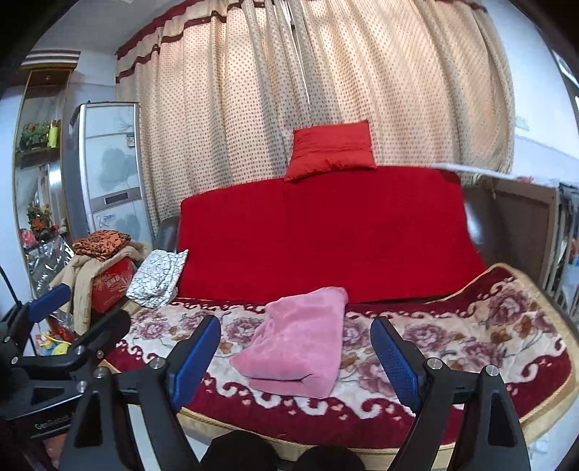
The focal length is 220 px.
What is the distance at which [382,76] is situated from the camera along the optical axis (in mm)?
802

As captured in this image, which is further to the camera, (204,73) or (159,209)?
(159,209)

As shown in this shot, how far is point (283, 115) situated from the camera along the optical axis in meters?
1.029

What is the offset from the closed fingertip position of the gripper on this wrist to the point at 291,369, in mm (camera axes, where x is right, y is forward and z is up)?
(-4, 244, -175)

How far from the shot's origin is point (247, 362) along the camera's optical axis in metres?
0.405

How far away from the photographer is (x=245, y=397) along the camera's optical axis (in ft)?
1.330

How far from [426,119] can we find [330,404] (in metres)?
1.261

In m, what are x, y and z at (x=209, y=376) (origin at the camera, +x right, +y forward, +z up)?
(-0.208, 0.467, -0.302)

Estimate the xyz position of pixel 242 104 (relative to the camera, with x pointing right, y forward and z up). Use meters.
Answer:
(-0.283, 1.011, 0.841)

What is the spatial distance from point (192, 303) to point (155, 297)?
7.72 inches

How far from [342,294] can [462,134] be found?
105.0 centimetres

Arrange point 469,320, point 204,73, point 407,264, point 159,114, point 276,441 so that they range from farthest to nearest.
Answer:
point 159,114 > point 204,73 > point 407,264 > point 469,320 > point 276,441

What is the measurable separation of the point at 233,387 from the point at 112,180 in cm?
142.5

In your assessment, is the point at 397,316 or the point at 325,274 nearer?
the point at 397,316

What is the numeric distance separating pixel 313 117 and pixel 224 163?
22.42 inches

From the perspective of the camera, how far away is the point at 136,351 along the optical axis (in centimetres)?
55.7

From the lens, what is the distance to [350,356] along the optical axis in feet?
1.579

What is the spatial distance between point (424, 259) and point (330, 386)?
567 mm

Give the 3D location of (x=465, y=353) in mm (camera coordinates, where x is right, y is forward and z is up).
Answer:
(422, 382, -241)

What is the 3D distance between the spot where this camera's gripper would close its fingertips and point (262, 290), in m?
0.745

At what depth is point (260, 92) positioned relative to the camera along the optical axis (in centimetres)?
97.6

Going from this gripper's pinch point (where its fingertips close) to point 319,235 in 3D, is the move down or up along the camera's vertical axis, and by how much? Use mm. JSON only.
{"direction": "up", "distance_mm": 113}

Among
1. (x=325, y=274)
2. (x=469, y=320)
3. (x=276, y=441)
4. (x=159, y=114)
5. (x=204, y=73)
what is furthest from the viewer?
(x=159, y=114)

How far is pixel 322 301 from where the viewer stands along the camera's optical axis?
0.567 m

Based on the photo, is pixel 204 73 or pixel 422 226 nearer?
pixel 422 226

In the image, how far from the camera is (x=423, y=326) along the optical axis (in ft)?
1.727

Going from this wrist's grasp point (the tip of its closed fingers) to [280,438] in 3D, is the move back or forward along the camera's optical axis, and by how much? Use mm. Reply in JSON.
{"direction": "forward", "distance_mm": 190}
